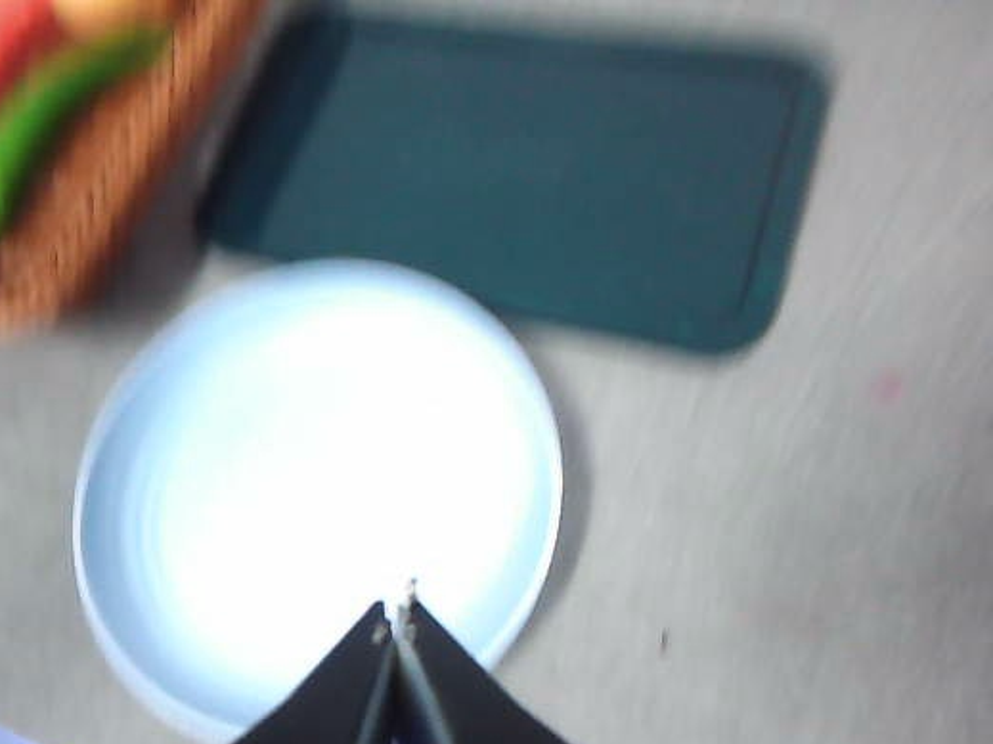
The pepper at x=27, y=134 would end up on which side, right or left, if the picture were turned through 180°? Right.
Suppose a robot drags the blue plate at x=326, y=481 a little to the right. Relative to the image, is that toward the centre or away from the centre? Toward the centre.
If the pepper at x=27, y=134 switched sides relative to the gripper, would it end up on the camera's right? Yes.
